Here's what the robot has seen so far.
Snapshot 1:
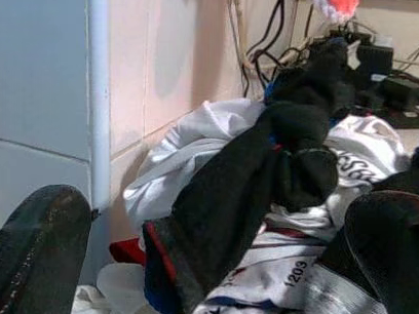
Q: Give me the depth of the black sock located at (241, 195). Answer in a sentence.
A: Measured from the camera, the black sock located at (241, 195) is 22.3cm away.
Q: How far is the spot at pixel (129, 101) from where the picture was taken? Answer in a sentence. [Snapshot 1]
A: By my estimate, the spot at pixel (129, 101) is 35.4cm from the camera.
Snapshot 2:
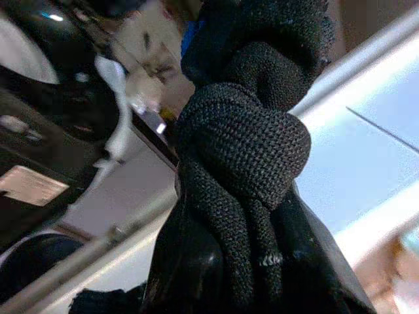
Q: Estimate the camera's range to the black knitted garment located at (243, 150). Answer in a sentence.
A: The black knitted garment located at (243, 150) lies at roughly 6.0cm from the camera.
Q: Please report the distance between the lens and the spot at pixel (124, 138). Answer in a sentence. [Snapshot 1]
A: By my estimate, the spot at pixel (124, 138) is 35.9cm from the camera.
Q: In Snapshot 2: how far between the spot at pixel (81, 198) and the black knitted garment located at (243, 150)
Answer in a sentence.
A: From the spot at pixel (81, 198) to the black knitted garment located at (243, 150) it is 36.9cm.
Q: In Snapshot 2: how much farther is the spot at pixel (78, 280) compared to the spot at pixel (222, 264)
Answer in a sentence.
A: The depth of the spot at pixel (78, 280) minus the depth of the spot at pixel (222, 264) comes out to 30.5cm.
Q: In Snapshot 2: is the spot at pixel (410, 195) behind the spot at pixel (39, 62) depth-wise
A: No.
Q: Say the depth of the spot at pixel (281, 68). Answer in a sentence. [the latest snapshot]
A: The spot at pixel (281, 68) has a depth from the camera of 7.8cm.
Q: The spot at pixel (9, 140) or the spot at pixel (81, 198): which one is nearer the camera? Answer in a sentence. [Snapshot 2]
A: Between the spot at pixel (9, 140) and the spot at pixel (81, 198), the one more in the foreground is the spot at pixel (9, 140).
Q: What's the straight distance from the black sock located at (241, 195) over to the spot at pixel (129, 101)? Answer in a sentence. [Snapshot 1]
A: As the crow flies, the black sock located at (241, 195) to the spot at pixel (129, 101) is 17.0cm.
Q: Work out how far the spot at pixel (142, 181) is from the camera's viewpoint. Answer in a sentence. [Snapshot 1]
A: From the lens, the spot at pixel (142, 181) is about 30.1cm away.
